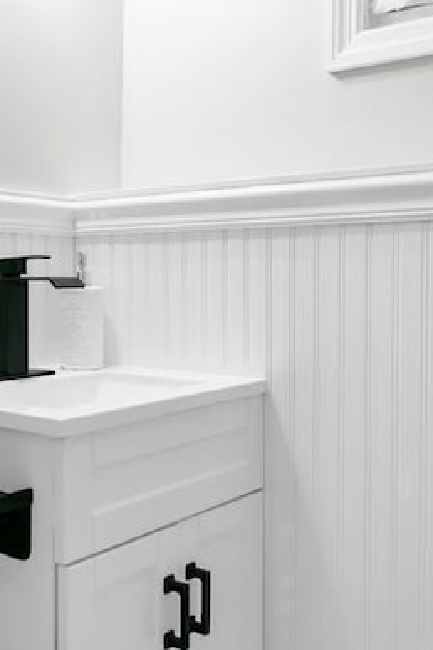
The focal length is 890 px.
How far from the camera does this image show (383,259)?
51.3 inches

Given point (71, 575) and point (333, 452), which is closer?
point (71, 575)

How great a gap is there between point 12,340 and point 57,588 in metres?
0.51

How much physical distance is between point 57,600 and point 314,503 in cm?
49

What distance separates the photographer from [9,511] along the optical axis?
3.31 ft

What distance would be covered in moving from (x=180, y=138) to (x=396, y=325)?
0.61 meters

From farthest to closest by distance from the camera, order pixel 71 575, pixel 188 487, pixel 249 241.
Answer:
pixel 249 241, pixel 188 487, pixel 71 575

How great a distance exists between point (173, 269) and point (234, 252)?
0.13 meters

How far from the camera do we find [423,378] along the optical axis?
127 cm

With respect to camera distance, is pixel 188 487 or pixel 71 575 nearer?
pixel 71 575

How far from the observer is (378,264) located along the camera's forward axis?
131cm

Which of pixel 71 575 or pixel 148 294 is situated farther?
pixel 148 294

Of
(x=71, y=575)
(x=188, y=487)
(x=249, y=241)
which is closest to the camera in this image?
(x=71, y=575)

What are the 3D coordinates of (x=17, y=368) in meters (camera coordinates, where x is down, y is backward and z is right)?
(0.07, -1.41, -0.32)

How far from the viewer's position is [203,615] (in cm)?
119

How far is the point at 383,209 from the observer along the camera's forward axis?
1.29 m

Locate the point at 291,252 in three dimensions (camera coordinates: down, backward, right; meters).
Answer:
(-0.11, -1.39, 0.11)

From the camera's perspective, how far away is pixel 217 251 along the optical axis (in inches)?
57.8

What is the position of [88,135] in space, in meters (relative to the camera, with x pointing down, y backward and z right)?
(-0.36, -1.70, -0.25)

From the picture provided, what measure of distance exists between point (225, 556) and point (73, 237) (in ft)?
2.20

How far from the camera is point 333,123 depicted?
1.50 metres

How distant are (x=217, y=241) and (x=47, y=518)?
0.62m

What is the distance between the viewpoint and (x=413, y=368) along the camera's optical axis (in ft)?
4.19
